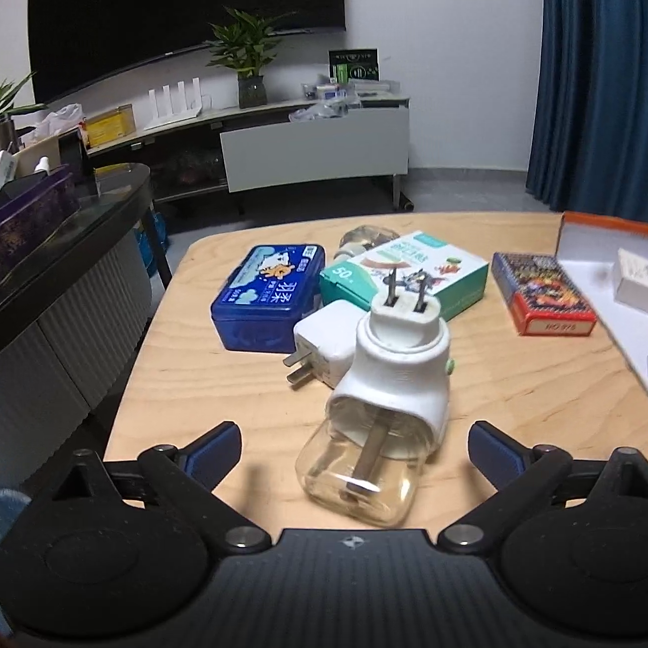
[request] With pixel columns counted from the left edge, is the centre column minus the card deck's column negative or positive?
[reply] negative
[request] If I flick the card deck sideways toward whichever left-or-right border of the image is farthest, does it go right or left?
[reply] left
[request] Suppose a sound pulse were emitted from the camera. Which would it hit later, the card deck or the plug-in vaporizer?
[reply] the card deck
